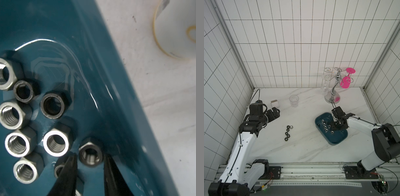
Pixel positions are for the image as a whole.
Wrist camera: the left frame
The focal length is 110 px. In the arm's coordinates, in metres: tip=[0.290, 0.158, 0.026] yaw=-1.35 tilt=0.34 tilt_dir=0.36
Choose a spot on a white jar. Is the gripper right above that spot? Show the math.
White jar: at (192, 28)
Spot straight below the gripper: (92, 160)
Gap right in the picture ~ 0.047 m
Gap up in the picture ~ 0.086 m
Picture right, in the arm's axes = (cos(yaw), sin(yaw)) = (cos(-1.35), sin(-1.35)) = (0.219, -0.976)
Picture up, in the arm's axes = (-sin(yaw), cos(yaw)) = (0.976, 0.219)
Move = gap right * picture right + gap up * picture up = 0.047 * (0.219, -0.976) + 0.086 * (0.976, 0.219) = (0.094, -0.027) m
Goal = tip + move = (0.290, 0.158) + (0.094, -0.027) = (0.384, 0.131) m
Distance to move = sqrt(0.094**2 + (-0.027)**2) = 0.098 m
Lined up (within 0.02 m)? 0.098 >= 0.02, so no
